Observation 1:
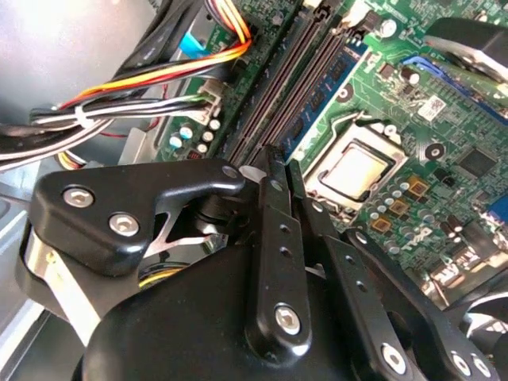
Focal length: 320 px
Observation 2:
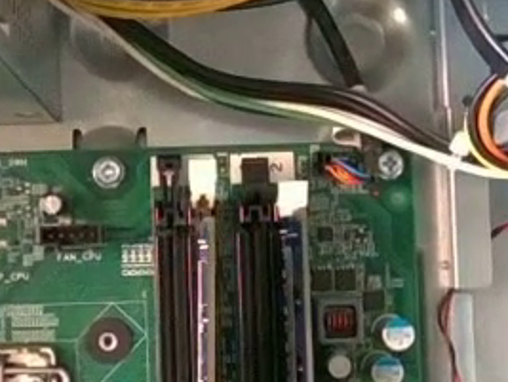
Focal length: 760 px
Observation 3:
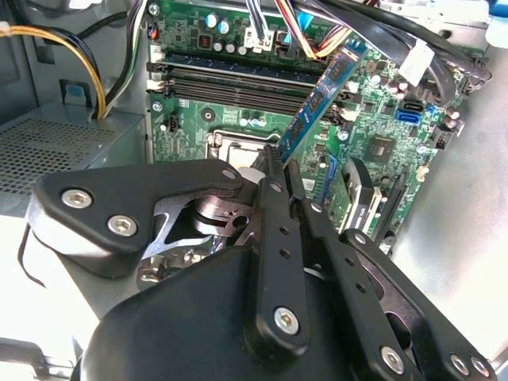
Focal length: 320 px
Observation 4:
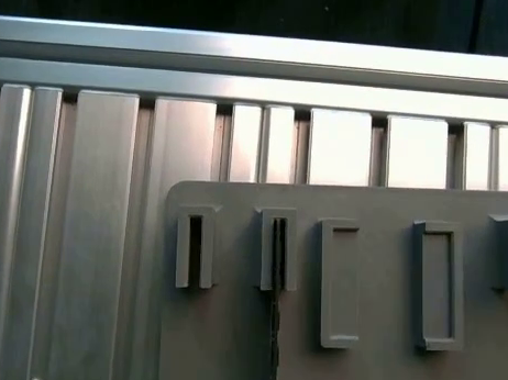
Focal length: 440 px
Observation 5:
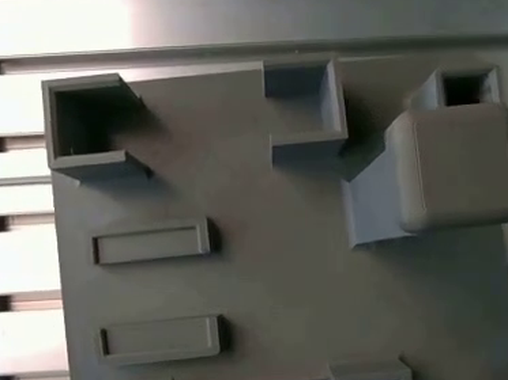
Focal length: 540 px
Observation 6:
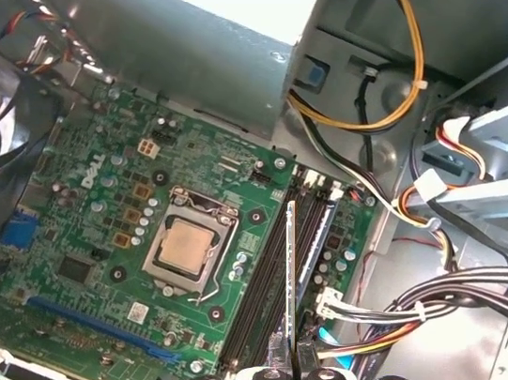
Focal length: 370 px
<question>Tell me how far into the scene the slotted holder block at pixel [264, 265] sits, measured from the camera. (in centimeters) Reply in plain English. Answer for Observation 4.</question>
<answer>Looks like 18.7 cm.</answer>
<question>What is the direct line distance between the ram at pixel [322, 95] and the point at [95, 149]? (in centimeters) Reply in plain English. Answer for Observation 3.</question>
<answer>Roughly 15.8 cm in a straight line.</answer>
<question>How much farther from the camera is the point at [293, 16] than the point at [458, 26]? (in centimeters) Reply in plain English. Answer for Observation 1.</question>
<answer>3.8 cm behind.</answer>
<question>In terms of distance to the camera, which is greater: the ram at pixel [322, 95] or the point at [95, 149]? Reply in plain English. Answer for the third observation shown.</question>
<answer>Farther: the point at [95, 149]</answer>
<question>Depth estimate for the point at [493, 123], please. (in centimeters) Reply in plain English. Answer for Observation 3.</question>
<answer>I'd estimate 20.7 cm.</answer>
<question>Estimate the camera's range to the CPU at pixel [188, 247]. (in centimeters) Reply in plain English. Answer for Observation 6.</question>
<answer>Estimated at 26.4 cm.</answer>
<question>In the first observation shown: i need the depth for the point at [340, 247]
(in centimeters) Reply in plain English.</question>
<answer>Its depth is about 10.2 cm.</answer>
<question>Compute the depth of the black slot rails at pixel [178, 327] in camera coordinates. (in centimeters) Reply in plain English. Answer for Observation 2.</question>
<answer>It's roughly 18.6 cm from the lens.</answer>
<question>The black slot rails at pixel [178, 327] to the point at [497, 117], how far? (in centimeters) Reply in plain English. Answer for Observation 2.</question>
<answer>Straight line: 9.0 cm.</answer>
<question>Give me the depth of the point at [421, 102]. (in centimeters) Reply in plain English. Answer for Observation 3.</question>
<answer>Looks like 23.8 cm.</answer>
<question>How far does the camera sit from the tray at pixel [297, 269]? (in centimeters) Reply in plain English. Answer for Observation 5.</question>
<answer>I'd say 25.8 cm.</answer>
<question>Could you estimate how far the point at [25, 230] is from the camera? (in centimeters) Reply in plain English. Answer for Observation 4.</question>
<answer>About 20.5 cm.</answer>
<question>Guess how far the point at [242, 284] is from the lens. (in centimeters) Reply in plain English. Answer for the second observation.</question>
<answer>Somewhere near 18.6 cm.</answer>
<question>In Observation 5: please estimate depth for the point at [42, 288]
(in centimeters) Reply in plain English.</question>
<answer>Estimated at 26.6 cm.</answer>
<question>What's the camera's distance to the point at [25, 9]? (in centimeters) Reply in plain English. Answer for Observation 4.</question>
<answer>Approximately 105.2 cm.</answer>
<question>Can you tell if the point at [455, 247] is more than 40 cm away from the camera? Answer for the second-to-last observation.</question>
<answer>nope</answer>
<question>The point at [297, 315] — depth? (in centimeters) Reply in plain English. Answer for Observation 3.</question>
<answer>6.8 cm or so.</answer>
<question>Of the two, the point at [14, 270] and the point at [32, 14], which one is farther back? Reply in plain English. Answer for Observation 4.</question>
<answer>The more distant is the point at [32, 14].</answer>
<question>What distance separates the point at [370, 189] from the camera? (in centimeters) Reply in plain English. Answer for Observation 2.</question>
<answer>I'd say 20.2 cm.</answer>
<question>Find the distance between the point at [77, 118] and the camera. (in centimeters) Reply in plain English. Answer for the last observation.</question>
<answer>About 27.4 cm from the camera.</answer>
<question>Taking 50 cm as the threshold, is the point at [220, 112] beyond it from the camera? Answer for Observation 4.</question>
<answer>nope</answer>
